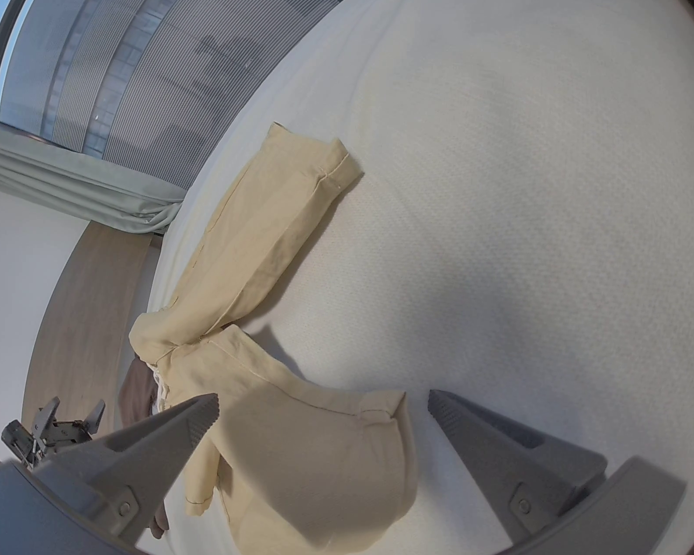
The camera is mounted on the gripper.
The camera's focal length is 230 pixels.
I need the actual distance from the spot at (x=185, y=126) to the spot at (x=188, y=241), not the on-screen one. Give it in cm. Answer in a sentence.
The distance of the spot at (x=185, y=126) from the spot at (x=188, y=241) is about 92 cm.
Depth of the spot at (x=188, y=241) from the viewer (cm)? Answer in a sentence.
The spot at (x=188, y=241) is at a depth of 44 cm.
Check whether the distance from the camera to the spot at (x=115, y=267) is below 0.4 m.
No.
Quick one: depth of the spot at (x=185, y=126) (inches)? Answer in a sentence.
From the viewpoint of this photo, the spot at (x=185, y=126) is 34 in away.
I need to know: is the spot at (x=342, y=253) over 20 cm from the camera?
No.
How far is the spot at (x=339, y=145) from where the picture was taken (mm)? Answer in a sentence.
Looking through the camera, the spot at (x=339, y=145) is about 120 mm away.
